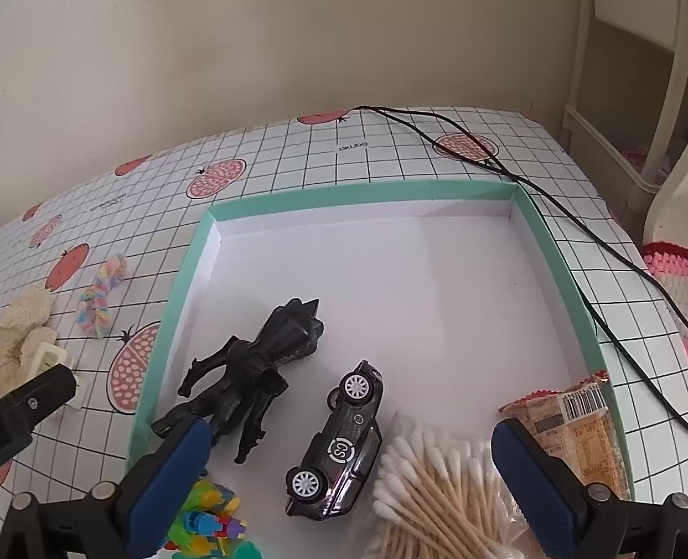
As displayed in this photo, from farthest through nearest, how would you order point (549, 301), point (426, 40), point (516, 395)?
point (426, 40)
point (549, 301)
point (516, 395)

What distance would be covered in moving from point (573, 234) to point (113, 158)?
0.655 meters

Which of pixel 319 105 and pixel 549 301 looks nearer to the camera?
pixel 549 301

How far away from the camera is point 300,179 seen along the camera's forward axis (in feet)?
0.987

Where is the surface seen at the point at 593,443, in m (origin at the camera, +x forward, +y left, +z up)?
(0.097, -0.100, -0.061)

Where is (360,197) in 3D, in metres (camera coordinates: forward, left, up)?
(0.234, -0.011, 0.057)

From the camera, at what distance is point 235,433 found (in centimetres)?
15.5

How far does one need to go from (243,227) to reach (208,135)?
12.44 inches

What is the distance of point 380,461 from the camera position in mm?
120

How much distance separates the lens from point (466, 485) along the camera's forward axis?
0.340 feet

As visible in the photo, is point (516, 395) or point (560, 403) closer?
point (560, 403)

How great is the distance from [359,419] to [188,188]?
1.009 feet

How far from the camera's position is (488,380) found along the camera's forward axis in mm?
157

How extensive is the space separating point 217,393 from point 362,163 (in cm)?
23.9

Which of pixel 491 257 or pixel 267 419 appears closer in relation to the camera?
pixel 267 419

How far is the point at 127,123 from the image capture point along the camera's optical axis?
1.408ft

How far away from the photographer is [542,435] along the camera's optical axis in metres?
0.110

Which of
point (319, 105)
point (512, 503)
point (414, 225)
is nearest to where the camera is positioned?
point (512, 503)

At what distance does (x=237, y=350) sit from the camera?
0.514 ft

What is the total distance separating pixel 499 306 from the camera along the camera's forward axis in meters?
0.185

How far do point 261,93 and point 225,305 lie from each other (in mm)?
357

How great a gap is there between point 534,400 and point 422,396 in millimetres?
55

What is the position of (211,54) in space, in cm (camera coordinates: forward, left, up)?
(37.1, 18.1, 31.8)
